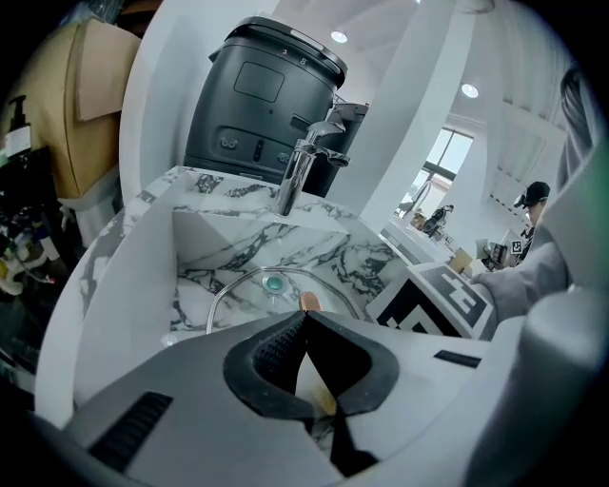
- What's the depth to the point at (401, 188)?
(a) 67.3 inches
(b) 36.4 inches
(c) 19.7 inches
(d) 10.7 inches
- c
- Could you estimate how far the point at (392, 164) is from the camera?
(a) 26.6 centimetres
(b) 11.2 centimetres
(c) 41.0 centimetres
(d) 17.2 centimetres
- c
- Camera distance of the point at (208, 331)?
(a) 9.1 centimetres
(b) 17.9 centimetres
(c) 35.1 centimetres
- b
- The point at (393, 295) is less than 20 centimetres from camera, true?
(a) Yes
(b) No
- a
